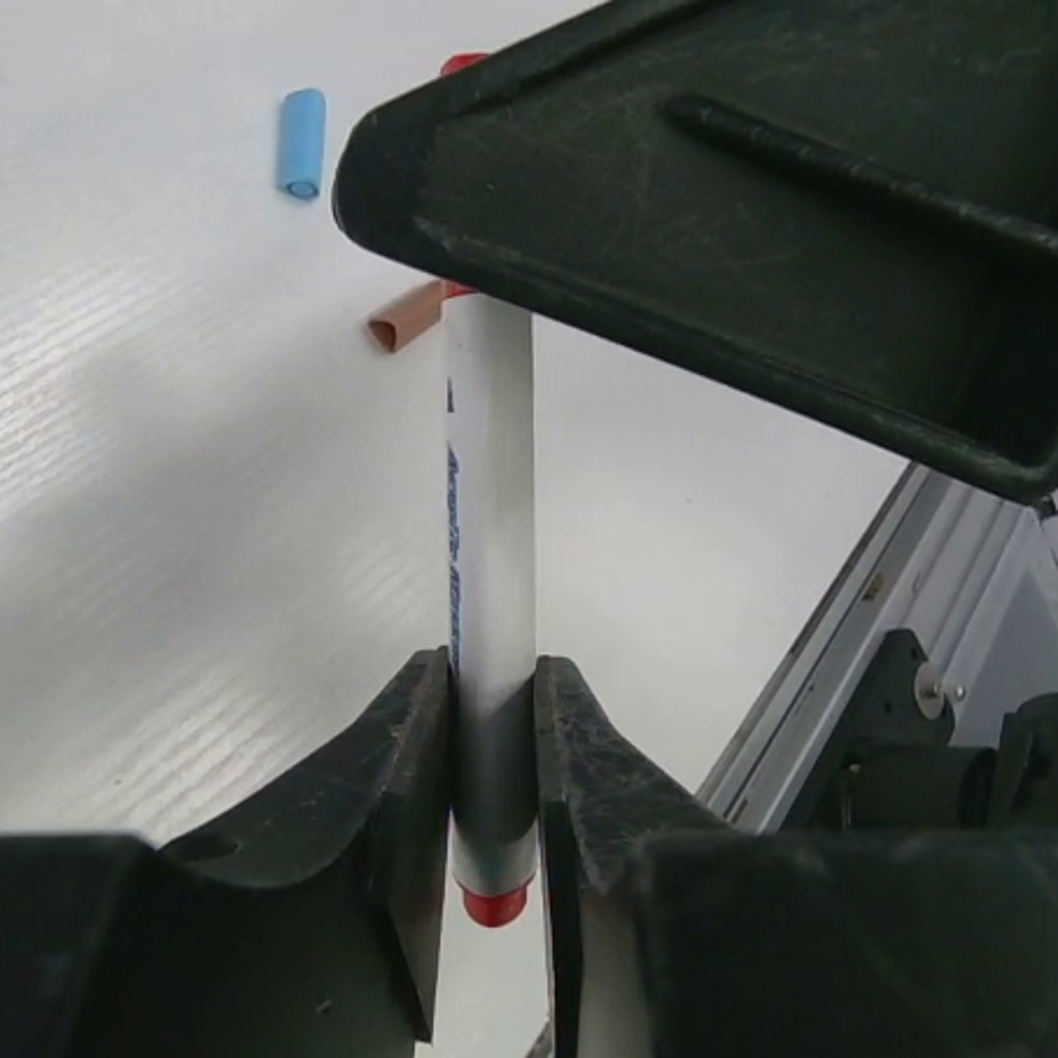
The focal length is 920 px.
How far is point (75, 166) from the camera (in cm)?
23.4
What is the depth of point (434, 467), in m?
0.30
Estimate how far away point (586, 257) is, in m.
0.10
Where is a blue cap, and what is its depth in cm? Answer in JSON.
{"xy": [304, 110], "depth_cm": 27.3}
